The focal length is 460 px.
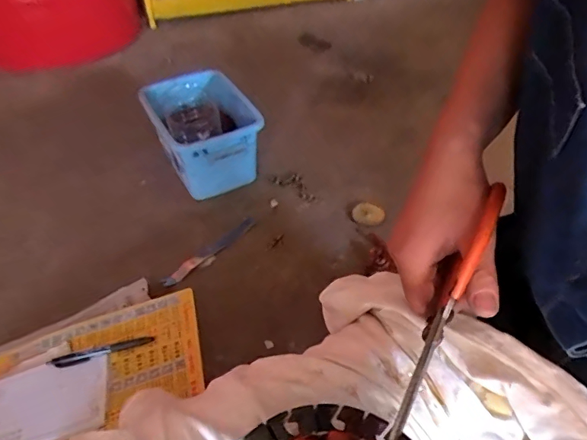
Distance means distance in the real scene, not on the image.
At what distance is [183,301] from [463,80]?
1.501ft

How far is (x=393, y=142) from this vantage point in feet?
3.57

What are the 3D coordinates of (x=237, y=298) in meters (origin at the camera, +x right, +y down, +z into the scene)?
(-0.099, 0.137, 0.810)

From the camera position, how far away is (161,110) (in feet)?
2.98

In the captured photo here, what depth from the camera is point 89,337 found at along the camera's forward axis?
0.63 metres

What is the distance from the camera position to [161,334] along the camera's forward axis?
614mm

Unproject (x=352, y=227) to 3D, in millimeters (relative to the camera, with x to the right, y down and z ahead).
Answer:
(120, 15, 926)

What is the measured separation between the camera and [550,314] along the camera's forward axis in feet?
0.86

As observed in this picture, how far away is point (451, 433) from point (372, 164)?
0.78m

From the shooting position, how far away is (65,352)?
0.62 meters

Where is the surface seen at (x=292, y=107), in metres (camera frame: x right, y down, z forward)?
(-0.002, -0.301, 1.244)

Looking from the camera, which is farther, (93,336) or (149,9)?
(149,9)

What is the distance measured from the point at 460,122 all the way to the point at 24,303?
0.79 metres

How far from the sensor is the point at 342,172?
3.349ft

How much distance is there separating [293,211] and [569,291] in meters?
0.75

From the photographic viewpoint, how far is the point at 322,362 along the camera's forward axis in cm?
34.7

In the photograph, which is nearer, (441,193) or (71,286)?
(441,193)

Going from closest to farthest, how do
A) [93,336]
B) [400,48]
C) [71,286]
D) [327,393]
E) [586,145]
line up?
[586,145] < [327,393] < [93,336] < [71,286] < [400,48]

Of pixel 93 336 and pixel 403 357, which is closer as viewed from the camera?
pixel 403 357

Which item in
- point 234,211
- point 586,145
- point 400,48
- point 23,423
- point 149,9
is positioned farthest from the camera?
point 400,48

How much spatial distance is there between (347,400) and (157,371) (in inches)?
13.35

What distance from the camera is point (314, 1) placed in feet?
5.39

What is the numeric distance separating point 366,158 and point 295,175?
17.0 cm
